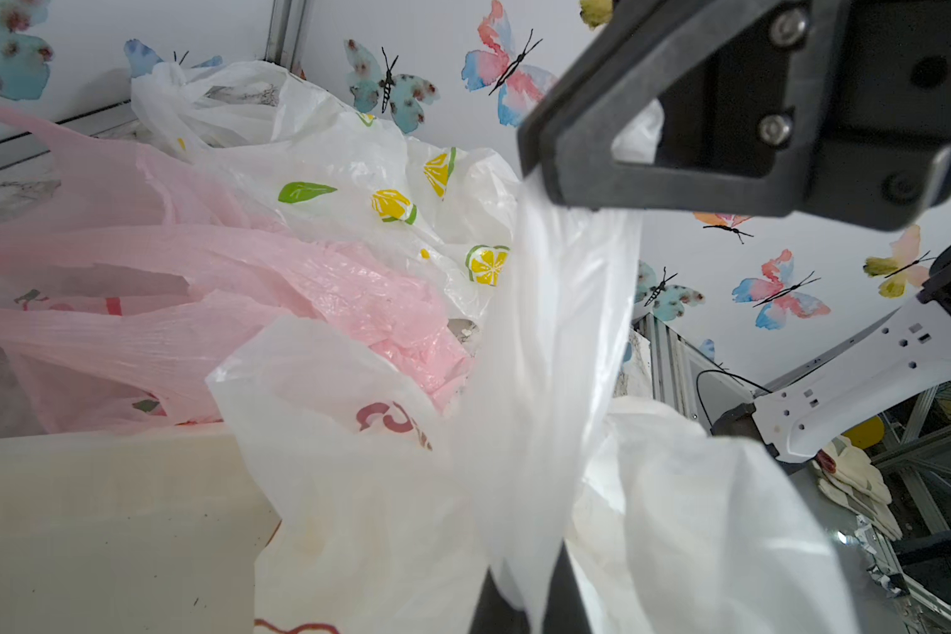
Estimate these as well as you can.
To center on the pink bag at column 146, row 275, the arm must translate left.
Measured along the approach axis, the fingertips are short of the pink bag by 13.2cm.
